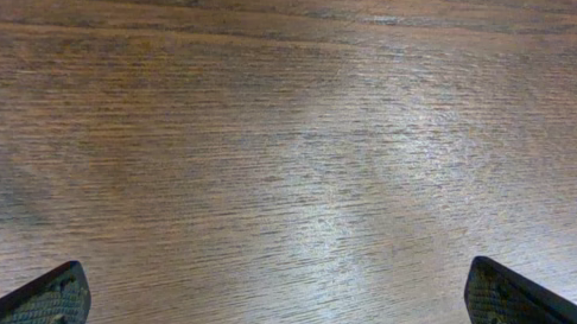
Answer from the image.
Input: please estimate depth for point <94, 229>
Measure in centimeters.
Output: 10.8 cm
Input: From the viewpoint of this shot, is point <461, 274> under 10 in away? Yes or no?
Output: yes
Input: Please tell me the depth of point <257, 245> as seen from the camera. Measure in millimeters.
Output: 130 mm
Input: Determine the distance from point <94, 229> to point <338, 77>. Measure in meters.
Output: 0.080 m
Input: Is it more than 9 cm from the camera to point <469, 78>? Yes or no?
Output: yes
